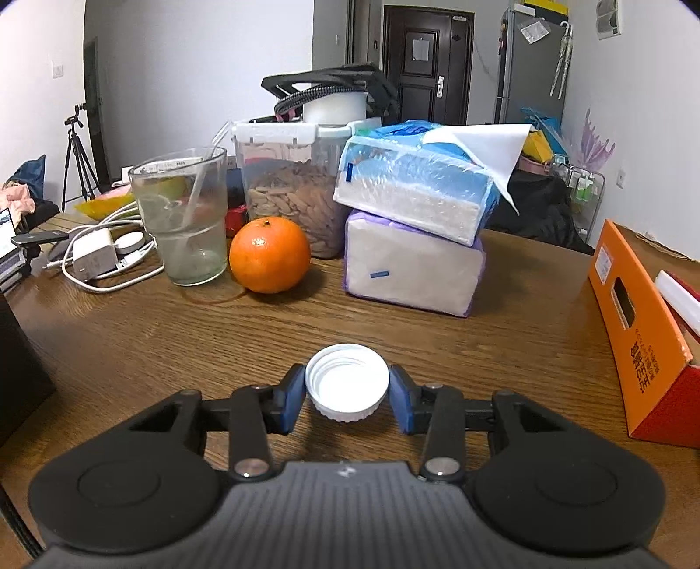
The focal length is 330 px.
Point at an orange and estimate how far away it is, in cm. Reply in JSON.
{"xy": [271, 251], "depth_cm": 23.7}
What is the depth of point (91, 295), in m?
0.255
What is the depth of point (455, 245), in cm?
21.3
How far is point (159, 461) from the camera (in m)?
0.054
